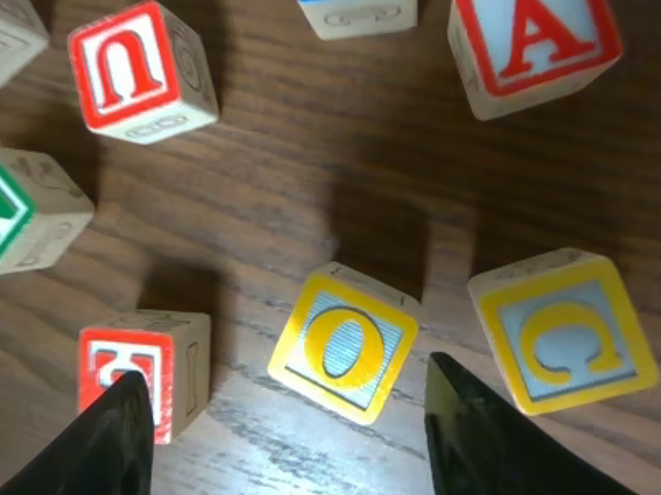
If someone said the camera shows the yellow cube seen at (553, 306) on the gripper's right, would you disagree or agree? Answer: agree
Looking at this photo, which side of the yellow cube seen at (553, 306) holds the red-framed cube seen at (137, 51), right or left? Answer: left
Someone sees this photo directly on a screen. Which half, left or right, should they look at to find the red-framed cube seen at (137, 51)? Answer: left
